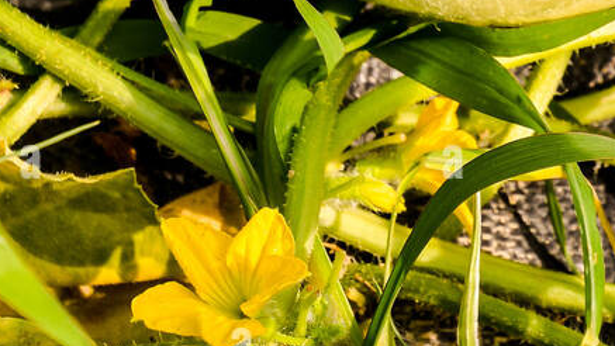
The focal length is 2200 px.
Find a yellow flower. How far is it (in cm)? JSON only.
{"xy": [221, 279], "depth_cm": 54.0}
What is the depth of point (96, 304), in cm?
59.5
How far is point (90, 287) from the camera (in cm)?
59.5
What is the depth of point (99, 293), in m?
0.598
